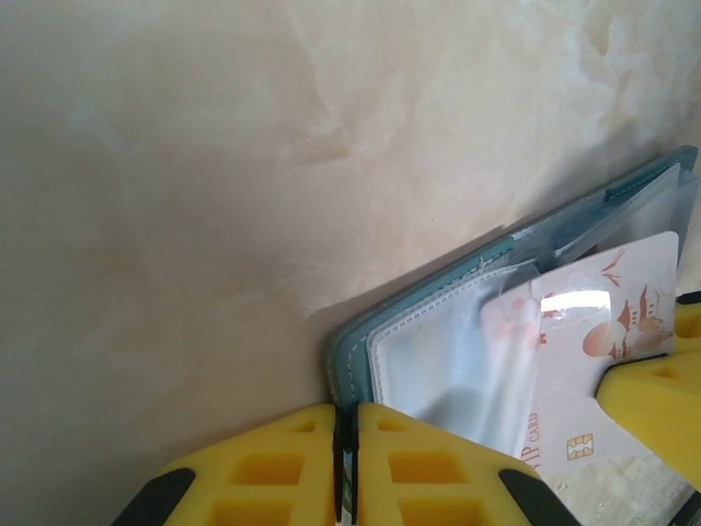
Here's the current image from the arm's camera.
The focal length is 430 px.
[request] How far is point <517, 420> beyond point <111, 387> as seen from the camera? (Unit: m)
[reply] 0.057
[request] How far is point <600, 378> beyond point <391, 342> as seen from the camera? (Unit: m)
[reply] 0.040
[request] How far is point <413, 401> beyond point <19, 498> as seen from the camera? (Unit: m)
[reply] 0.038
[request] How far is point <78, 479> from me, looking through this camera? (Unit: m)
[reply] 0.065
[request] In the actual world, point <19, 498> is how far from point <517, 420>? (Unit: m)
[reply] 0.113
